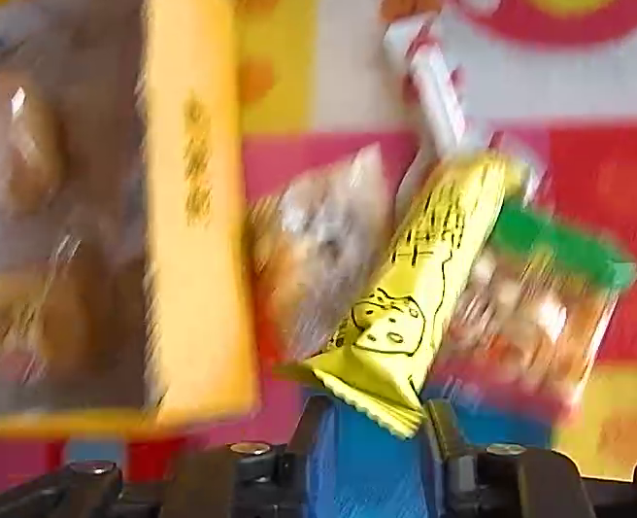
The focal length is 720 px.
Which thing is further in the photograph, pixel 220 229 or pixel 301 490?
pixel 220 229

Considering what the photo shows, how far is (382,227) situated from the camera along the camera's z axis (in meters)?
0.276

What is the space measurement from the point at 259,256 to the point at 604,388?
0.142 meters

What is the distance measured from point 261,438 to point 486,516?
0.671ft

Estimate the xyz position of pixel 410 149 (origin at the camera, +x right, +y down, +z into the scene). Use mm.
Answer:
(37, -44, 291)

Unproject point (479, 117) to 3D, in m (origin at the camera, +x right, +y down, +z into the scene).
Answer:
(0.064, -0.057, 0.284)

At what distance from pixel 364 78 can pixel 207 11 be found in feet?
0.239

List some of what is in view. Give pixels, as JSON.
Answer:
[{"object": "yellow snack stick", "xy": [422, 289]}]

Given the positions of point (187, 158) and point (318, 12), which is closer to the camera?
point (187, 158)

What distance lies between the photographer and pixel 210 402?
0.252 m

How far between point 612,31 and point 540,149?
0.060 m

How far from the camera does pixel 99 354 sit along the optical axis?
292 mm

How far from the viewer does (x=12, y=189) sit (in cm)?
30.9

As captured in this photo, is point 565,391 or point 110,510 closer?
point 110,510

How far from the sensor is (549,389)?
0.247 meters

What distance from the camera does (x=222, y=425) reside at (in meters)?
0.296

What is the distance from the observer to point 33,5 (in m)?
0.299

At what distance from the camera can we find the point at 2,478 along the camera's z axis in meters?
0.327
